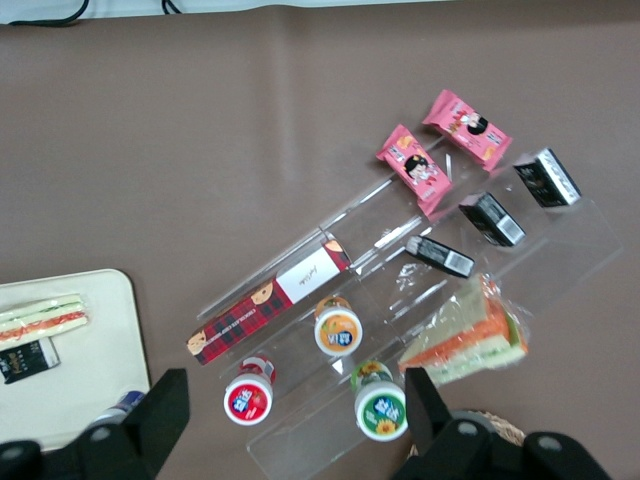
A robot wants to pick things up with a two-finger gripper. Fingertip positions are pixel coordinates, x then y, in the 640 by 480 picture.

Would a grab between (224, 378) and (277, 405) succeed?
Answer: Yes

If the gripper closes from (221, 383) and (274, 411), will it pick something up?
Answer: Yes

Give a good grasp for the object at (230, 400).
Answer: [[221, 381], [281, 401]]

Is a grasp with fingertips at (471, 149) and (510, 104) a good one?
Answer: No

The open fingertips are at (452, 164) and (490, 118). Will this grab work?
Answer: Yes

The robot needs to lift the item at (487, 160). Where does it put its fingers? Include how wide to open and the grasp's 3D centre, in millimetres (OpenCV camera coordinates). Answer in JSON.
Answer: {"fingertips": [[448, 160], [478, 109]], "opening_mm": 89, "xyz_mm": [206, -156, 568]}

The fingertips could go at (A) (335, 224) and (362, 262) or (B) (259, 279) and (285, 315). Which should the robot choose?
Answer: B

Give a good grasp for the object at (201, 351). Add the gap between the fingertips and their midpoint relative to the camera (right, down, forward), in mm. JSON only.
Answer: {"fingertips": [[257, 279], [284, 317]], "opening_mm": 62, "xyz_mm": [-73, 79, 522]}

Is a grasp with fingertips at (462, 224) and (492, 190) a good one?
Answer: Yes

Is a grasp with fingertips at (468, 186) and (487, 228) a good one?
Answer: No

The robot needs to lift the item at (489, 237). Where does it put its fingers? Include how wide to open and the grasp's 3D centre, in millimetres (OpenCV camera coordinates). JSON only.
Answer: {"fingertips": [[482, 249], [506, 201]], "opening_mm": 70, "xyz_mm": [220, -19, 498]}

